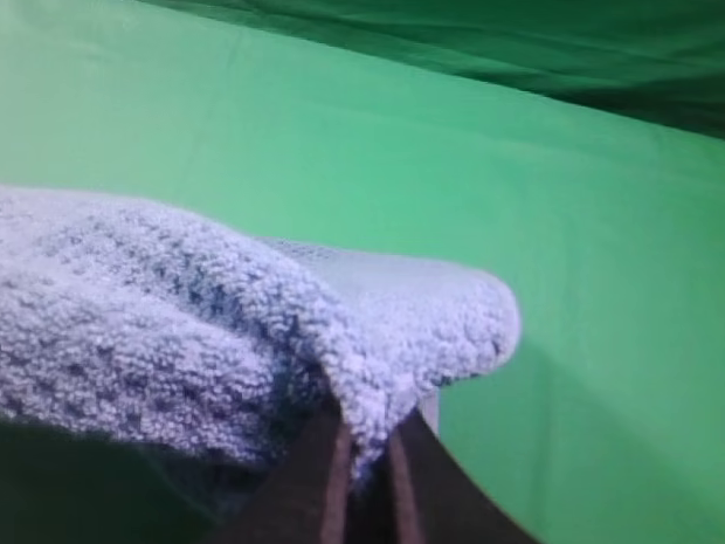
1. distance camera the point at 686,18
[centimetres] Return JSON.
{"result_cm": 39.5}
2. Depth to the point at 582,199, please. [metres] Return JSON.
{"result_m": 0.442}
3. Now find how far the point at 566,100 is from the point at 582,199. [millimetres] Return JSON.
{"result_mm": 96}
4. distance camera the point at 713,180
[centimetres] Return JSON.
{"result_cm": 44.7}
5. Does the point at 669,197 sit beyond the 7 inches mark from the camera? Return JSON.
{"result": true}
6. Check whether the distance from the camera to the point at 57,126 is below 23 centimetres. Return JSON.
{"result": false}
